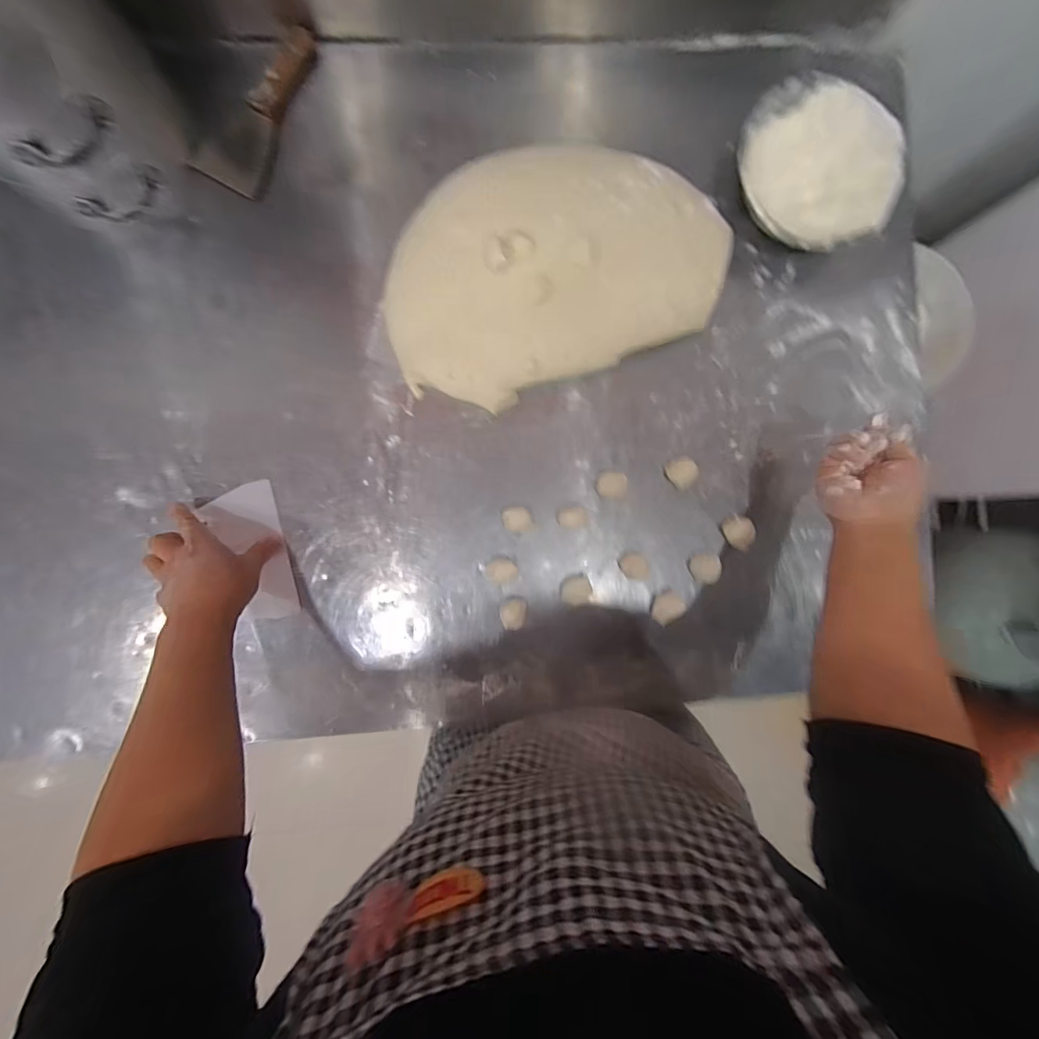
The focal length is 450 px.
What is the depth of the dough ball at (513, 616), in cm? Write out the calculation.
Edges: (513, 598), (513, 630)
Real span ~ 3.6 cm
Span in the image = 630 - 598 = 32 px
Depth = focal length * real span / span in the image = 450 * 3.6 / 32 = 50.6 cm
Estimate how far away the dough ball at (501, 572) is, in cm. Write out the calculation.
Edges: (484, 571), (518, 571)
Real span ~ 3.6 cm
Span in the image = 518 - 484 = 34 px
Depth = focal length * real span / span in the image = 450 * 3.6 / 34 = 47.6 cm
